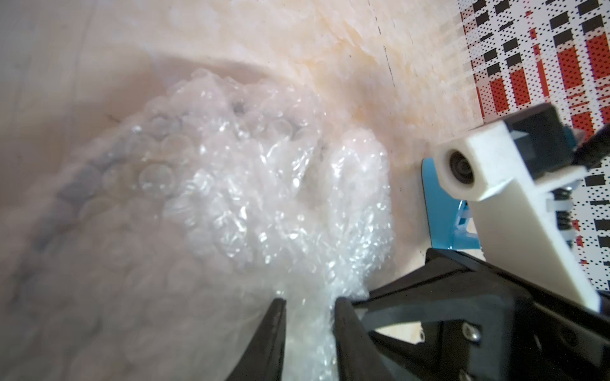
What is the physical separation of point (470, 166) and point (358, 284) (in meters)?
0.079

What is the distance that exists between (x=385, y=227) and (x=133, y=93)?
0.434 ft

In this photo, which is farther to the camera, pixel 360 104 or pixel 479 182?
pixel 360 104

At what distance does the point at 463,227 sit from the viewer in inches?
9.46

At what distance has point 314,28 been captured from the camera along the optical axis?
0.166 metres

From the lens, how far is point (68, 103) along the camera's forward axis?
0.078 m

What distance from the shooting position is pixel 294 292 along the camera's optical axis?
0.091 meters

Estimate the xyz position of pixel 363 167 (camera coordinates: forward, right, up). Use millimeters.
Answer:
(108, 29, 10)

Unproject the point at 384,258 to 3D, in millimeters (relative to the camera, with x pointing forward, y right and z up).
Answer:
(117, 43, -36)

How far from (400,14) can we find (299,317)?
0.339 metres

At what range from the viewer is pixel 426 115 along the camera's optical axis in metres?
0.278

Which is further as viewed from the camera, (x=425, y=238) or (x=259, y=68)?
(x=425, y=238)

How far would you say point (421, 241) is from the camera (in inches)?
8.87

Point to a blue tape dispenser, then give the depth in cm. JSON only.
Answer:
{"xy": [441, 214], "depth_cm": 23.3}

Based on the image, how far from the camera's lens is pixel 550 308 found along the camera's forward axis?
0.321 feet

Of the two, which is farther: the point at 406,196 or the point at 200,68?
the point at 406,196

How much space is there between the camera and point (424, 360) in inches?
4.71

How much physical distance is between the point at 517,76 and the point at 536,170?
560 mm
